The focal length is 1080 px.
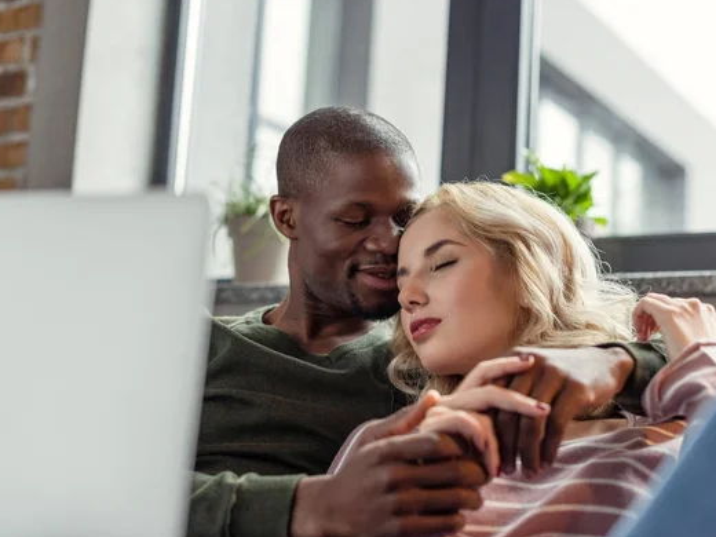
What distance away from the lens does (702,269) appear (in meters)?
2.02

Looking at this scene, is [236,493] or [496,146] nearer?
[236,493]

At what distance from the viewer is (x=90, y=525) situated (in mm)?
701

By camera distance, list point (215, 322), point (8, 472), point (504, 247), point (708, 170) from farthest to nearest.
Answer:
point (708, 170)
point (215, 322)
point (504, 247)
point (8, 472)

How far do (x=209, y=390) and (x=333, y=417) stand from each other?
0.18m

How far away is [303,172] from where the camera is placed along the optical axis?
1677 millimetres

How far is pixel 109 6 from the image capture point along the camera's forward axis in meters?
2.62

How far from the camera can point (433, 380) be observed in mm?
1405

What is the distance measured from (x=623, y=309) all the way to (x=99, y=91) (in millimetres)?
1577

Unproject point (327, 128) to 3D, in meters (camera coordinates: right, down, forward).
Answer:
(-0.05, -0.22, 1.67)

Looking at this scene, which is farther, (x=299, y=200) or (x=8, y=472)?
(x=299, y=200)

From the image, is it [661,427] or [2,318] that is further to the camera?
[661,427]

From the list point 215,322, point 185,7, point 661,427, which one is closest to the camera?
point 661,427

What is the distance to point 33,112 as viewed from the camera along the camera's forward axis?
8.46 ft

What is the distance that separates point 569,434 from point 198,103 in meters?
1.84

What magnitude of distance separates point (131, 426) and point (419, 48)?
2.18 metres

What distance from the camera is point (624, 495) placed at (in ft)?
3.52

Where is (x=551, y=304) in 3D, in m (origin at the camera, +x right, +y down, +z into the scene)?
(0.24, 0.04, 1.33)

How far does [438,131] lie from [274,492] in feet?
4.78

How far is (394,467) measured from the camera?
967mm

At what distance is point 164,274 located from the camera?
717 millimetres

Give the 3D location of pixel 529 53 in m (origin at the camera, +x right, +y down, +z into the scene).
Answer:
(0.37, -0.46, 2.33)

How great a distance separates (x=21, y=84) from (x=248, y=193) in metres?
0.67
